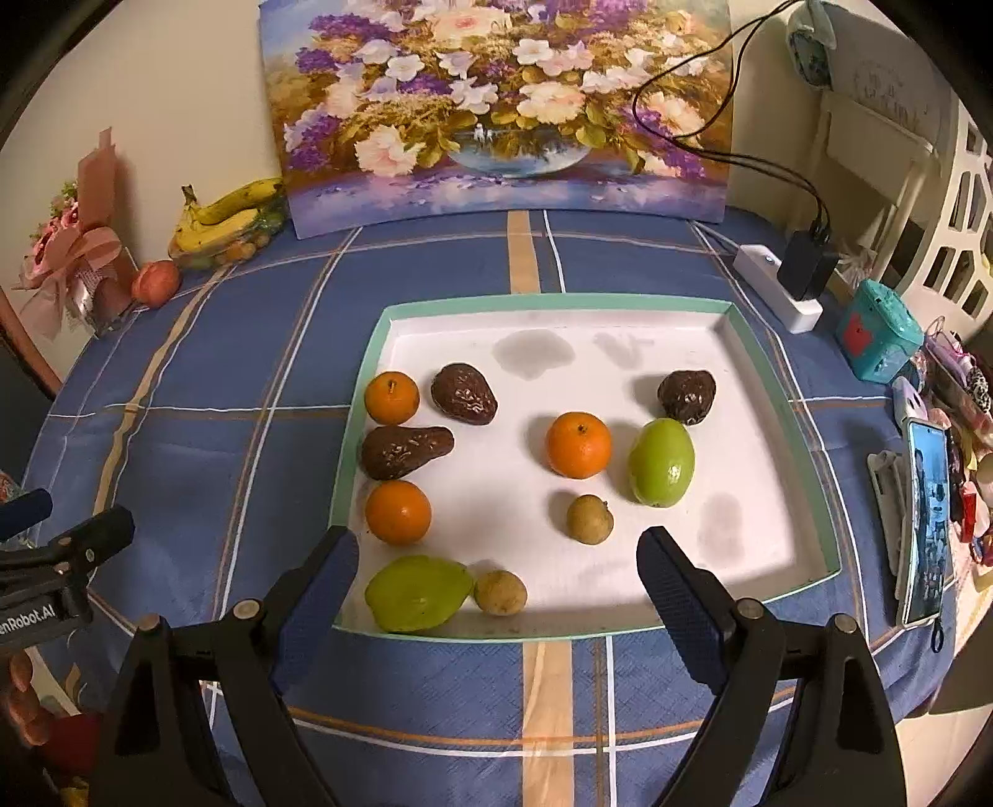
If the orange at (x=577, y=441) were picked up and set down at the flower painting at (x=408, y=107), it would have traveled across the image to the left.
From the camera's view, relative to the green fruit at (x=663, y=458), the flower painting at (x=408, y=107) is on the left.
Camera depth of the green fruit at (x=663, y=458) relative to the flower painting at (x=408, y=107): closer.
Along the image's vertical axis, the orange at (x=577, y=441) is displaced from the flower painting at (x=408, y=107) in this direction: down.
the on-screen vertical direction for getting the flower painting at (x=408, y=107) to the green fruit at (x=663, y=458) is down
